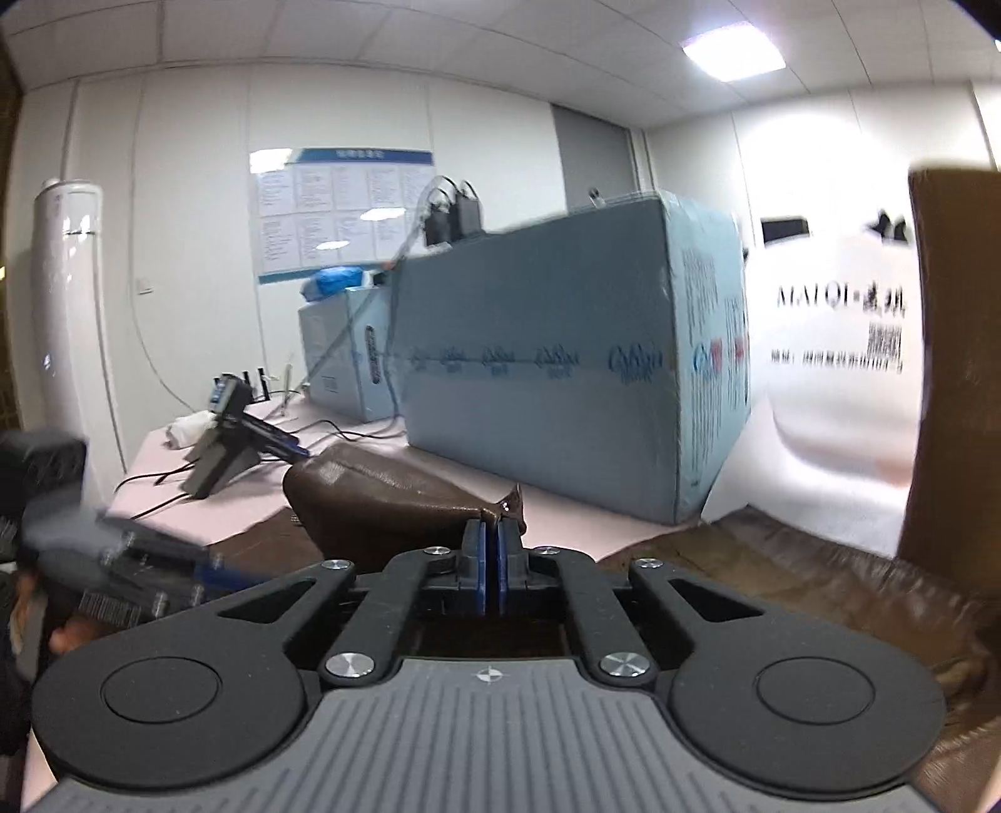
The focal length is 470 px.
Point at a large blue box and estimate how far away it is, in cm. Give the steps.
Position in the image: (564, 374)
Edge pixels: (559, 215), (576, 499)
Span in the image = √((576 − 559)² + (499 − 215)²) = 285 px
Physical span ≈ 27.1 cm
Depth = focal length × physical span / span in the image = 470 × 27.1 / 285 = 44.7 cm
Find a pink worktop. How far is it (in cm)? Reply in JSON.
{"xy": [237, 518], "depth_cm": 50.0}
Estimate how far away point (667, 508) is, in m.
0.37
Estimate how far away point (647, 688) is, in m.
0.05
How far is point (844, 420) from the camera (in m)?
0.40
